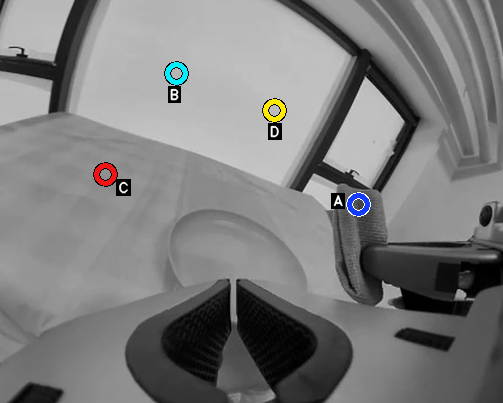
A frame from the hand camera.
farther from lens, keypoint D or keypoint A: keypoint D
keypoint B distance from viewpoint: 82 centimetres
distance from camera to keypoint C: 33 centimetres
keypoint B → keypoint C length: 82 centimetres
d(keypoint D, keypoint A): 107 centimetres
